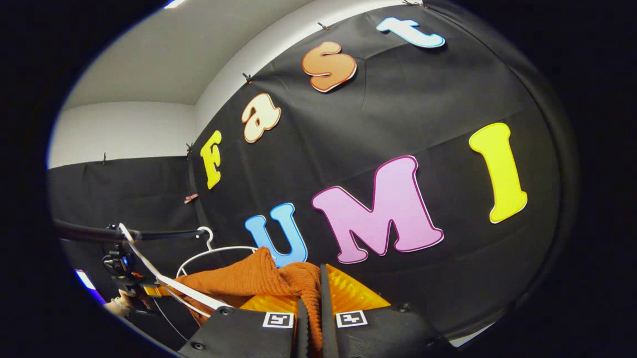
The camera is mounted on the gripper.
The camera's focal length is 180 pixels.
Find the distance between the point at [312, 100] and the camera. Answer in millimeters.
580 mm from the camera.
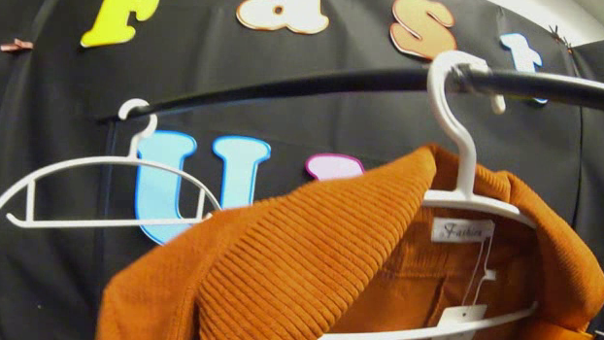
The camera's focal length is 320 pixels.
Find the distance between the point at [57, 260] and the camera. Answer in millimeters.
604 mm from the camera.
